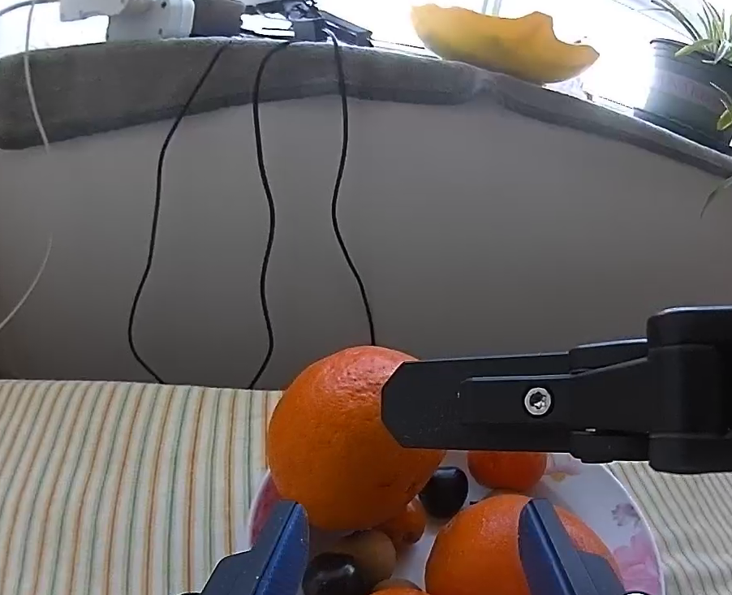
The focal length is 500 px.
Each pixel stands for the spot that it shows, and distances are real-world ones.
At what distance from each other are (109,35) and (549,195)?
0.427 metres

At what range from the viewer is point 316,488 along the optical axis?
5.88 inches

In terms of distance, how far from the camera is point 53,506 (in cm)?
19.1

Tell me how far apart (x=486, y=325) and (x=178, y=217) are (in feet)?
1.013

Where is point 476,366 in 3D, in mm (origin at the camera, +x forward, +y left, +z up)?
(88, -20, -12)

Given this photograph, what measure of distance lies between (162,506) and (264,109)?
11.04 inches

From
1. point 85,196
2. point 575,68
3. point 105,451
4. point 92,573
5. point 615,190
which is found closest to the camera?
point 92,573

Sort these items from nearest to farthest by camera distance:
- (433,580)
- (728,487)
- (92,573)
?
1. (433,580)
2. (92,573)
3. (728,487)

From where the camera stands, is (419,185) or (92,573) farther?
(419,185)

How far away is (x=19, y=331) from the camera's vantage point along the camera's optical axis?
408 mm

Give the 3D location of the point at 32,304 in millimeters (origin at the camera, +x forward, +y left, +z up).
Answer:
(397, 315, 7)

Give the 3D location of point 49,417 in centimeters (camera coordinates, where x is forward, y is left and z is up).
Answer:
(23.9, 18.4, -5.9)

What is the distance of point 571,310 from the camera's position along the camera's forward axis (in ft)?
1.624

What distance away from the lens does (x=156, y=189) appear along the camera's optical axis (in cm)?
36.7

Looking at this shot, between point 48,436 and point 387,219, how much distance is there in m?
0.304

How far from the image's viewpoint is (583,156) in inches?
16.33

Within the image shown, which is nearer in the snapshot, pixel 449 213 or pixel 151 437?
pixel 151 437

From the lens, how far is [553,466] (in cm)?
22.7

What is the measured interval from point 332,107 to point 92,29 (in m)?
0.257

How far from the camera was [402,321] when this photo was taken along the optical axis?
47.9 cm

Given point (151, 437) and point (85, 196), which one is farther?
point (85, 196)

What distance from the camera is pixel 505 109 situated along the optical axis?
15.25 inches

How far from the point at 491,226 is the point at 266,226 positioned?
0.640 feet
